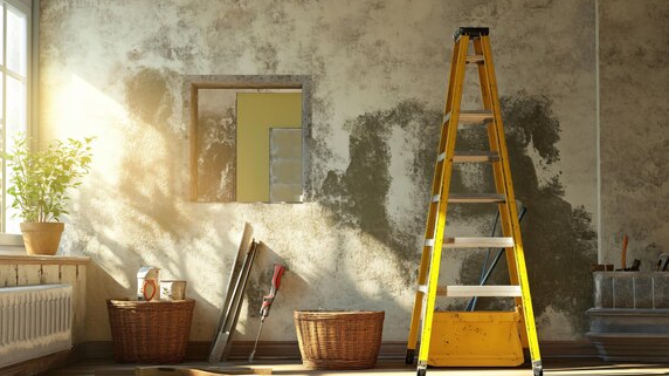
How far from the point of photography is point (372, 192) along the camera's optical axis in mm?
7061

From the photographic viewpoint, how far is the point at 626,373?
592 cm

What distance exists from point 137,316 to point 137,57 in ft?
6.13

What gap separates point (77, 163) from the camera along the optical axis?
23.0 ft

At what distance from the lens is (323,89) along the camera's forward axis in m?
7.10

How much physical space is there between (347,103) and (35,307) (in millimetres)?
2617

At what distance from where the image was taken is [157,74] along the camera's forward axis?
7159mm

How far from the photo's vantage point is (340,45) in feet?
23.4

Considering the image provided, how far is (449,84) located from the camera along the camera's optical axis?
6.30 m

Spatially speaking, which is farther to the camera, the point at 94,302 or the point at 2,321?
the point at 94,302

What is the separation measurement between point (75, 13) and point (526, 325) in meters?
3.89

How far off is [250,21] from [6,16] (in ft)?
5.45

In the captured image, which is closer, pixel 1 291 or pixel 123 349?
pixel 1 291

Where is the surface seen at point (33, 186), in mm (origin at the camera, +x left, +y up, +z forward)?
(1959, 8, 6513)

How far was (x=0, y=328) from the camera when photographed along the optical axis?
5.15 m

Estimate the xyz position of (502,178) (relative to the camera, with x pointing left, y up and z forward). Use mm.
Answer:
(-1026, 57, 6109)

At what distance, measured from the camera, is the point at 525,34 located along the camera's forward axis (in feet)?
23.3

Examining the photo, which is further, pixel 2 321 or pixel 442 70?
pixel 442 70

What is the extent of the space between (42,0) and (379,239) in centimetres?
296

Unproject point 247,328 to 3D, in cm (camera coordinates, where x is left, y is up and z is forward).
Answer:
(61, -98, 701)

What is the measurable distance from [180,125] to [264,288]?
1307 mm
